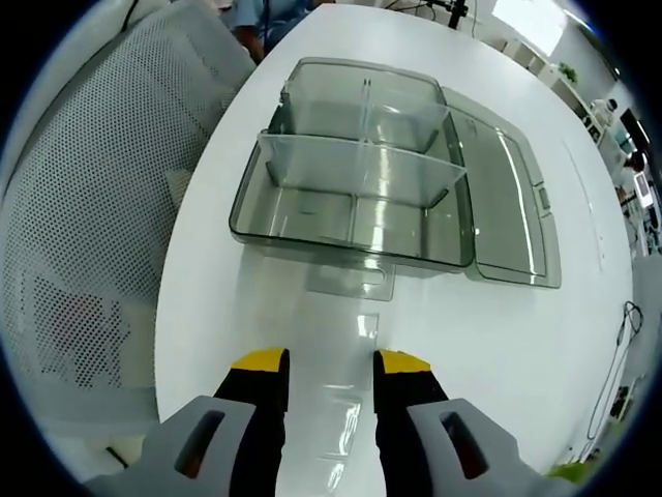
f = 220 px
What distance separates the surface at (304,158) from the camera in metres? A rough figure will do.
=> approximately 0.11 m
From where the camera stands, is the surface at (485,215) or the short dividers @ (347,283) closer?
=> the short dividers @ (347,283)
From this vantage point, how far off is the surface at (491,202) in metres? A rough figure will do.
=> approximately 0.12 m
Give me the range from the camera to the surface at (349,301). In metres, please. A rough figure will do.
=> approximately 0.13 m
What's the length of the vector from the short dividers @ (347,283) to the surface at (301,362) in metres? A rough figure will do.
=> approximately 0.06 m
